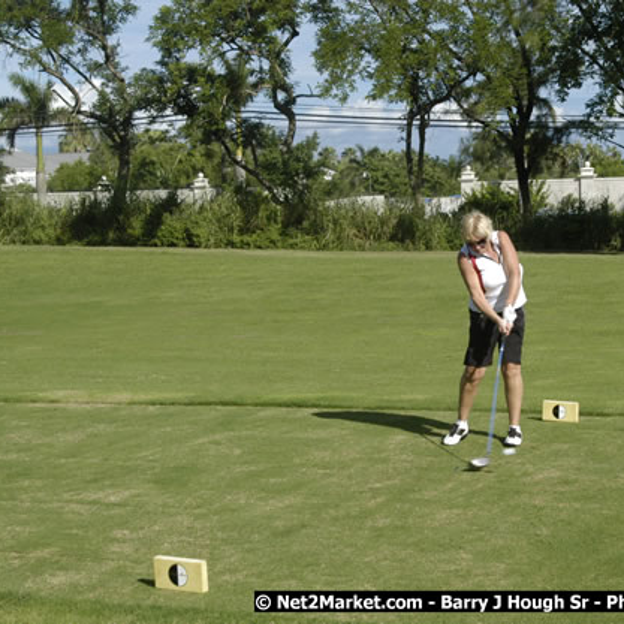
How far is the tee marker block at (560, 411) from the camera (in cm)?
986.7
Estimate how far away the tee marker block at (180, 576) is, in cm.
576.6
